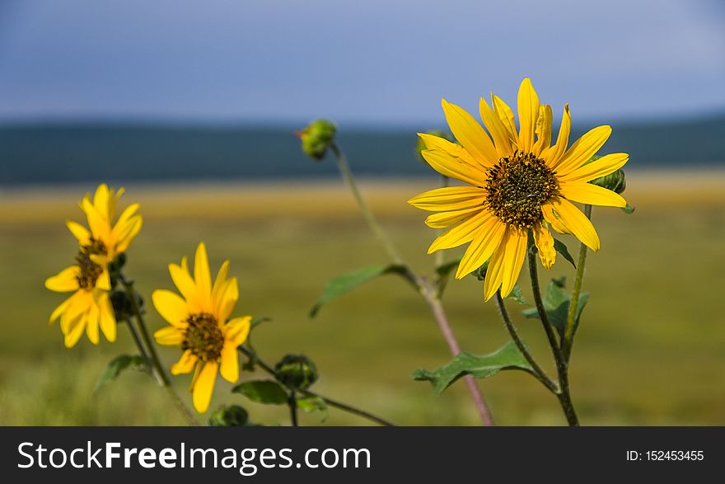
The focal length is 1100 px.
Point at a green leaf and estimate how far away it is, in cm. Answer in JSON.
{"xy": [474, 367], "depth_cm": 40.5}
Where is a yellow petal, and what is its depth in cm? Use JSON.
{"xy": [449, 199], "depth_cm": 38.4}
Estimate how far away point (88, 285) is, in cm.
45.0
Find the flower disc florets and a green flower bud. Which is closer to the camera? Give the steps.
Flower disc florets: at (520, 189), depth ≈ 38.0 cm
Green flower bud: at (297, 371), depth ≈ 43.7 cm
Compare the depths: 38.0 < 43.7
Answer: flower disc florets
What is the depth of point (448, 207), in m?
0.383
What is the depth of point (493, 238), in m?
0.383
